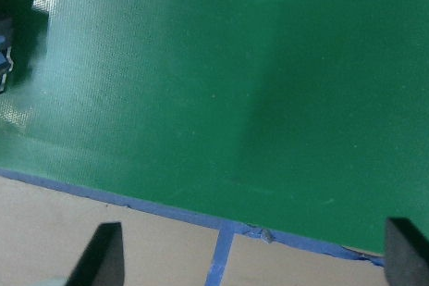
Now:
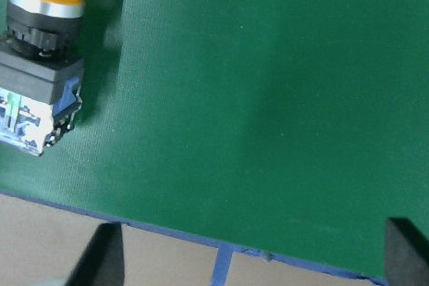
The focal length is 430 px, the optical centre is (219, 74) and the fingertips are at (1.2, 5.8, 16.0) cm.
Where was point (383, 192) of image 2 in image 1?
[385, 184]
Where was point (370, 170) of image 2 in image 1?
[373, 159]
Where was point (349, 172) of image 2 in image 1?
[352, 158]
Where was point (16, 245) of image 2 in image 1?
[15, 229]
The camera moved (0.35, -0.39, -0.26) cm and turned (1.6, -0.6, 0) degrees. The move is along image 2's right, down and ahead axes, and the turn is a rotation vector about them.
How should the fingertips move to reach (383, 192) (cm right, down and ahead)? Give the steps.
Same point in image 1: (385, 184)
Lens distortion: small
With the camera's turn undone = (385, 184) rotated by (-1.6, 0.6, 0) degrees = (391, 197)
Parallax in x = 391 - 383 = 8 px, too small to triangulate
Estimated depth: about 19.7 cm
Right of the camera = (x - centre x) * depth / focal length = (383 - 219) * 19.7 / 430 = 7.5 cm
Down from the camera = (y - centre y) * depth / focal length = (192 - 74) * 19.7 / 430 = 5.4 cm
From the fingertips = (right, down, depth) - fingertips = (7.5, 5.4, 19.7) - (1.2, 5.8, 16.0) = (6.3, -0.4, 3.7) cm
Between the fingers? no
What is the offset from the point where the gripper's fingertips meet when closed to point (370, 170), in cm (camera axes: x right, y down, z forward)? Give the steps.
Same point in image 1: (373, 159)
Lens distortion: small
With the camera's turn undone = (373, 159) rotated by (-1.6, 0.6, 0) degrees = (379, 172)
Parallax in x = 379 - 370 = 9 px, too small to triangulate
Estimated depth: about 19.6 cm
Right of the camera = (x - centre x) * depth / focal length = (370 - 219) * 19.6 / 430 = 6.9 cm
Down from the camera = (y - centre y) * depth / focal length = (170 - 74) * 19.6 / 430 = 4.4 cm
From the fingertips = (right, down, depth) - fingertips = (6.9, 4.4, 19.6) - (1.2, 5.8, 16.0) = (5.7, -1.4, 3.6) cm
Between the fingers? no
